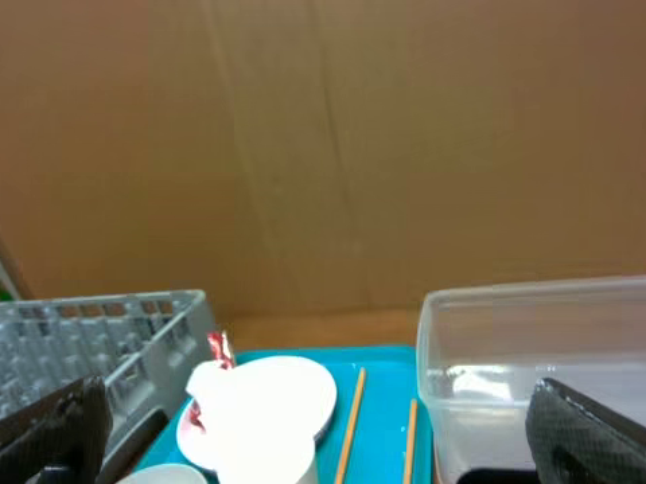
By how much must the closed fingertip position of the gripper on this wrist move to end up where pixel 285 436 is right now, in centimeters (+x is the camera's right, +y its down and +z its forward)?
(-2.9, 12.6, 26.5)

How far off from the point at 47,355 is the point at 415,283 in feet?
2.037

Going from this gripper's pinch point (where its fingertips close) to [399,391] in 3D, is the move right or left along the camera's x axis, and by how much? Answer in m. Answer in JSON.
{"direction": "right", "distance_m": 0.090}

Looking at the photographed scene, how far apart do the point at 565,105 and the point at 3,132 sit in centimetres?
89.6

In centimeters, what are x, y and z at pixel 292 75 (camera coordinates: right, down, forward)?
(-4.1, -22.7, 59.5)

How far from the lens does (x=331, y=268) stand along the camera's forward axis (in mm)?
697

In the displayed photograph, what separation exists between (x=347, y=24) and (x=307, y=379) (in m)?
0.452

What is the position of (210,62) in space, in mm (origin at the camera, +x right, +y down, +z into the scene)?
(-160, -256, 617)

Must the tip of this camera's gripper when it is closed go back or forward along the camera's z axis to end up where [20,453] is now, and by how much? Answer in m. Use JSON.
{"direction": "back", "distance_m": 0.028}

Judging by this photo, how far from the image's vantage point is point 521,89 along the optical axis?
535 millimetres

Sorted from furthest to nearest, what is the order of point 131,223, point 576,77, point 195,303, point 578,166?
point 131,223
point 195,303
point 578,166
point 576,77

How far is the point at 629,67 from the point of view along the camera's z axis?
0.499m

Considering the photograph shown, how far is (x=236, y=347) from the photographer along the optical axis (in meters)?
0.690

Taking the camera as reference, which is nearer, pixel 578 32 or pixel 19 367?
pixel 578 32

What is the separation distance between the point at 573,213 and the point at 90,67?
73.4 cm

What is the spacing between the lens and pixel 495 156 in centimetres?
57.1

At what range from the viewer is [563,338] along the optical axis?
47.7 centimetres

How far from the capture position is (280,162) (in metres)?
0.650

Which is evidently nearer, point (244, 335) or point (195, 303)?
point (195, 303)

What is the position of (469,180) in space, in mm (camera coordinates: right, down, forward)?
(197, -83, 592)

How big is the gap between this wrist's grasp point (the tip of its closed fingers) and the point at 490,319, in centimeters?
43.5

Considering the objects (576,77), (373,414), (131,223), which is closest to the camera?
(373,414)

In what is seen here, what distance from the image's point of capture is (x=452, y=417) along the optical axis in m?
0.338

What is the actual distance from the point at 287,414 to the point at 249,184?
0.343 meters

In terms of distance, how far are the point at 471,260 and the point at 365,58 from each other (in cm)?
31.6

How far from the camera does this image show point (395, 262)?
2.184ft

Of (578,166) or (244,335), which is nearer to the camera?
(578,166)
